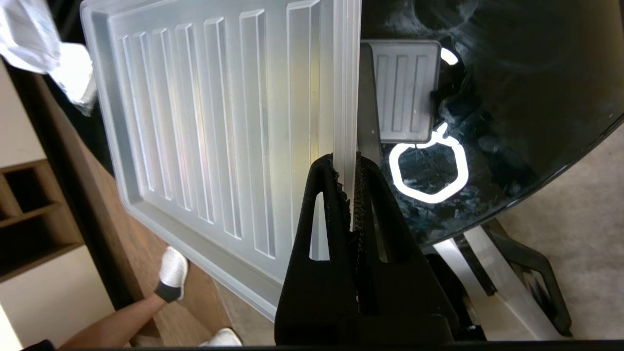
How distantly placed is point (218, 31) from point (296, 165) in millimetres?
88

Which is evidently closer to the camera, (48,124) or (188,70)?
(188,70)

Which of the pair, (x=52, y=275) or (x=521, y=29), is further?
(x=52, y=275)

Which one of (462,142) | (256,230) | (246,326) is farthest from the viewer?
(246,326)

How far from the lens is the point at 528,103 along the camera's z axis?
0.295m

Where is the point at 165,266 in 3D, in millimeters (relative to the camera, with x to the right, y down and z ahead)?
(-559, 345, 1183)

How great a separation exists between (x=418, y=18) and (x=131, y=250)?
139.9 centimetres

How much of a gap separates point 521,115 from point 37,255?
159.9cm

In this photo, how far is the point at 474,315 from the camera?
0.609 metres

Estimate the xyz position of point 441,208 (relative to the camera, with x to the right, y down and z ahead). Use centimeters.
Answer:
(14.8, 3.7, 35.8)

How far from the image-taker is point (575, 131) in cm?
28.7

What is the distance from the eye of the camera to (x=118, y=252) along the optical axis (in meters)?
1.347

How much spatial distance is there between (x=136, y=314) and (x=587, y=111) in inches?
51.60

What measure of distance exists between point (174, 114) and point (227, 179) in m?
0.066

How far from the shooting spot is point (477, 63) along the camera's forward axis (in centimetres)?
30.1

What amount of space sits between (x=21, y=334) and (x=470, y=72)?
1.552m

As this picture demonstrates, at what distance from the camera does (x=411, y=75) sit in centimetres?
32.7

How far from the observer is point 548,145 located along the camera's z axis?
29.9 cm

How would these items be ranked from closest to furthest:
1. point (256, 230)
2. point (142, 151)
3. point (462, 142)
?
point (256, 230) < point (142, 151) < point (462, 142)

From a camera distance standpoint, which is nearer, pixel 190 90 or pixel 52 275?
pixel 190 90

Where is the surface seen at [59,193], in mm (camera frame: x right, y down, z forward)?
(-1017, 73, 1250)

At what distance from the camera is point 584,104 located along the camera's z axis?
278 mm

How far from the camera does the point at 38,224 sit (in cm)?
126.4
